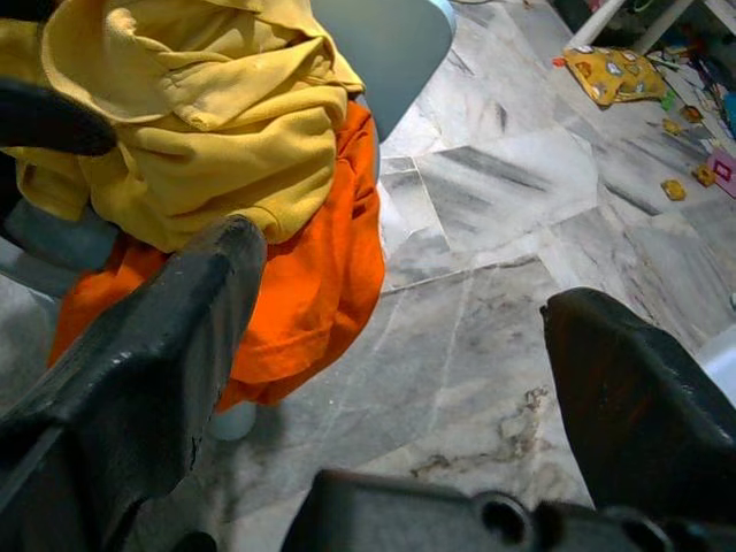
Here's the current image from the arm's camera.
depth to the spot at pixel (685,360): 2.7 in
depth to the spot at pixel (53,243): 11.0 in
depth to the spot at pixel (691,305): 48.9 in
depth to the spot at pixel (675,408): 2.5 in
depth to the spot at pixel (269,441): 31.1 in
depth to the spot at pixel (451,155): 48.0 in
